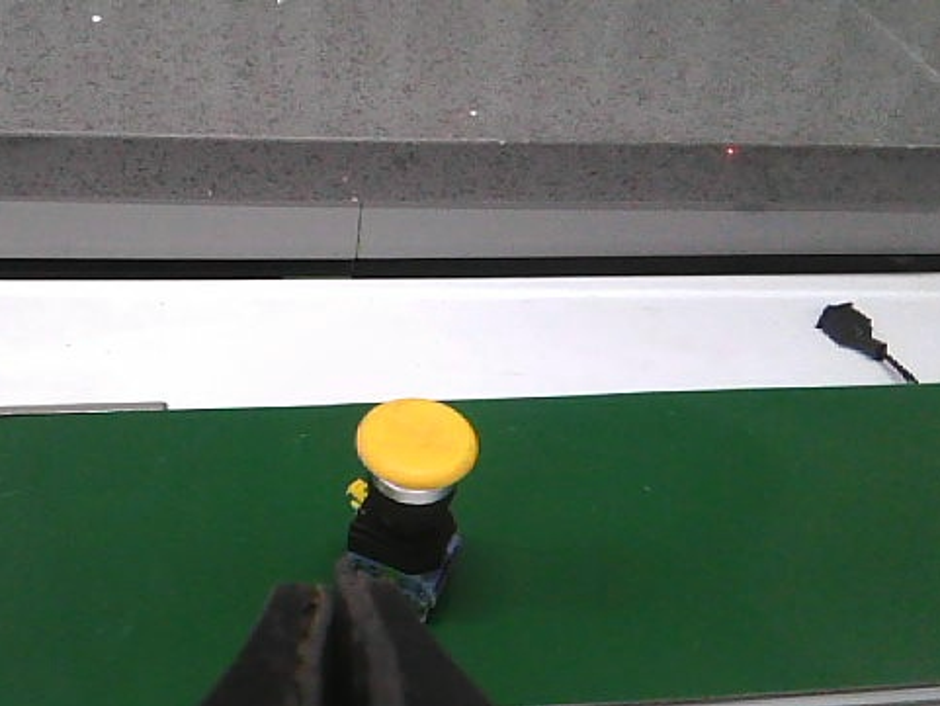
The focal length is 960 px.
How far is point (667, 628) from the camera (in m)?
0.34
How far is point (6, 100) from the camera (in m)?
0.54
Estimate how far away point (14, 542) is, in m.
0.36
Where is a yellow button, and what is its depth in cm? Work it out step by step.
Pixel: (415, 441)
Edges: (356, 444), (477, 444)
Size in the image = 477 - 356 = 121 px
True size ~ 3.9 cm
Depth = focal length * true size / size in the image = 960 * 3.9 / 121 = 30.9 cm
